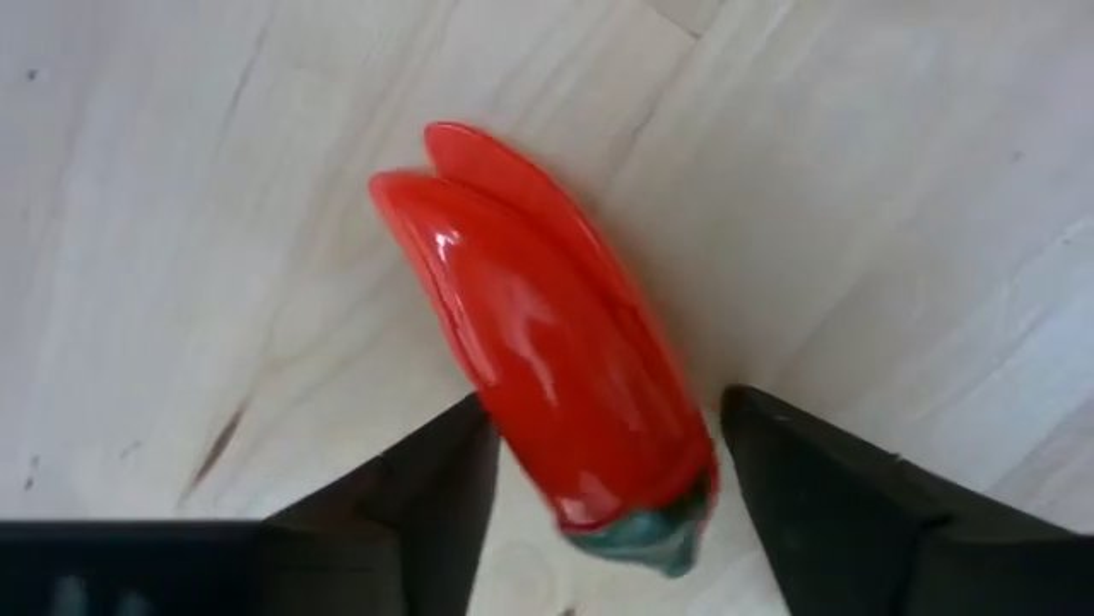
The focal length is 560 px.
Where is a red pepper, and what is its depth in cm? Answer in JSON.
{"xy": [547, 358], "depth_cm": 8.3}
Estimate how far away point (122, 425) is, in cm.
12.3
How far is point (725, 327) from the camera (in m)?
0.093
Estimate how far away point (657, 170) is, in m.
0.087
